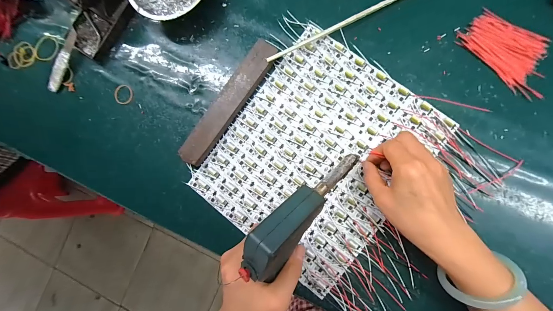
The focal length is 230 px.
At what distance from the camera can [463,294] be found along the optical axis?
0.755 ft

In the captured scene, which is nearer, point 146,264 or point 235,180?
point 235,180

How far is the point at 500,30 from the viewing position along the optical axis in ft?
0.978

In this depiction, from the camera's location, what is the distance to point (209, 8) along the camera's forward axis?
13.98 inches

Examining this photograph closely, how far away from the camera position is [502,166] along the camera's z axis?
0.295m

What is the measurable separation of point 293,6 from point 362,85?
153 millimetres

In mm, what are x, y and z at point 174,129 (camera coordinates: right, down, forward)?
(-157, -40, 357)

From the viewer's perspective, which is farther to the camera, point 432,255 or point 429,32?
point 429,32

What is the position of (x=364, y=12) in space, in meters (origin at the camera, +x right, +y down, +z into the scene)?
(0.117, -0.191, 0.312)

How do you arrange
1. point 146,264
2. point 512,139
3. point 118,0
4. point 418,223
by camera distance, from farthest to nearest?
1. point 146,264
2. point 118,0
3. point 512,139
4. point 418,223

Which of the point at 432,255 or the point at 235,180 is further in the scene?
the point at 235,180

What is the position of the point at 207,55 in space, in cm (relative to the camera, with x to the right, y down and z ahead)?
(-10.4, -15.1, 35.3)

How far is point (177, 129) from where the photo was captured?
1.167ft

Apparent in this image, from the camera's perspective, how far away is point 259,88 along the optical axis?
0.339 metres

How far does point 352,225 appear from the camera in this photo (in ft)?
1.011

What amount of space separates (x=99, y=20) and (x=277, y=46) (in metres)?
0.292

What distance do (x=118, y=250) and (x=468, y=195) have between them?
127.2cm

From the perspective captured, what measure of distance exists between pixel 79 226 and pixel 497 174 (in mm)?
1546

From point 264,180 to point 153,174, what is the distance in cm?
16.8

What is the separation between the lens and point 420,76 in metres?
0.314

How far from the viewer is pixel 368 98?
317 mm

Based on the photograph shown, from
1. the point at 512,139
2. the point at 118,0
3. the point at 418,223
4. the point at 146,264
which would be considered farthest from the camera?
the point at 146,264
